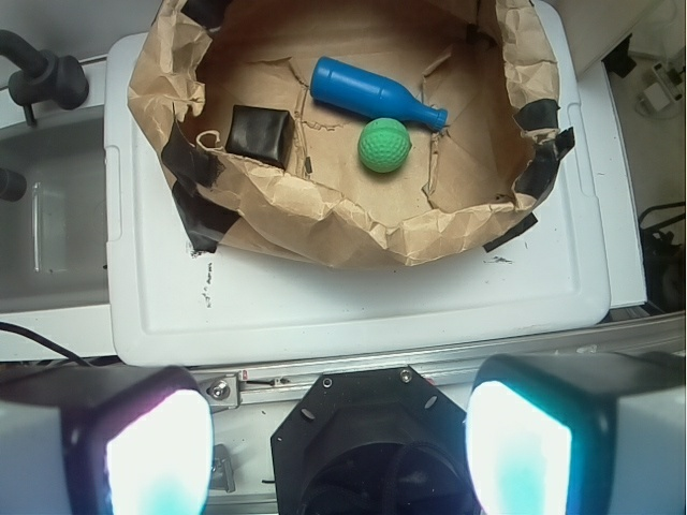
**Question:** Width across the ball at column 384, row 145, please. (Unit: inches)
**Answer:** About 1.6 in.

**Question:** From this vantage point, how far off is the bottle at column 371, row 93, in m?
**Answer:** About 0.272 m.

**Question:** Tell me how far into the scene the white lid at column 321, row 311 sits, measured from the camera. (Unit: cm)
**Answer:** The white lid at column 321, row 311 sits about 28.6 cm away.

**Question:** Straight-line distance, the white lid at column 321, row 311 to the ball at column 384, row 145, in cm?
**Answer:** Roughly 13.7 cm.

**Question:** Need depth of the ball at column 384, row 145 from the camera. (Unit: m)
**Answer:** Somewhere near 0.261 m.

